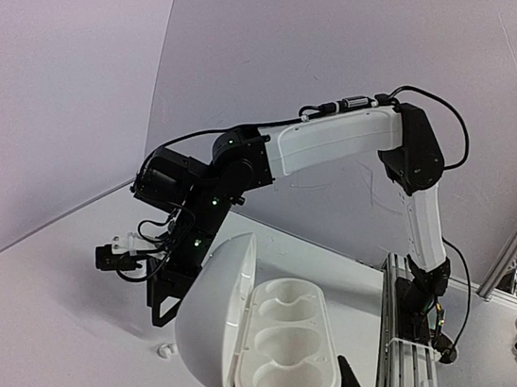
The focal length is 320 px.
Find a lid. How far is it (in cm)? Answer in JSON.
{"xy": [213, 307], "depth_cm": 7.4}
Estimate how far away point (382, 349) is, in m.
0.537
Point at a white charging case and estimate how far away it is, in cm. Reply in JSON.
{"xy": [261, 341], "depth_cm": 7.2}
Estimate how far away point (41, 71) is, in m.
0.432
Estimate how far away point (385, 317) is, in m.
0.619
